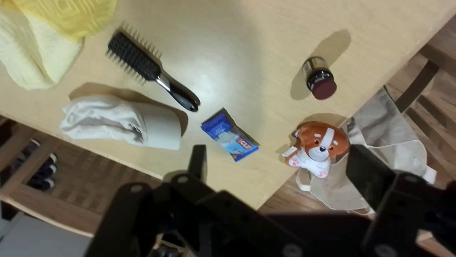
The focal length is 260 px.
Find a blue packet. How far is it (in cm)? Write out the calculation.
Location: (229, 137)
Endpoints: (221, 145), (238, 128)
Span in pixels = sqrt((238 - 221)^2 + (145 - 128)^2) = 24 px
Physical span: about 6.0 cm
Distance = focal length * physical span / span in pixels = 260 * 6.0 / 24 = 65.0 cm
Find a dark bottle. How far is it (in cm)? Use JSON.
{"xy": [319, 76], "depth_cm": 44.0}
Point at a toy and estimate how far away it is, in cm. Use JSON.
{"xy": [322, 142], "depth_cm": 55.2}
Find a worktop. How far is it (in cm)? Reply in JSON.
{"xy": [263, 35], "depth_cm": 48.6}
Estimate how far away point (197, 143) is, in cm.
65.9
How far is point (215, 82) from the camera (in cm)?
55.3
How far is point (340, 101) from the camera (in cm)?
55.1
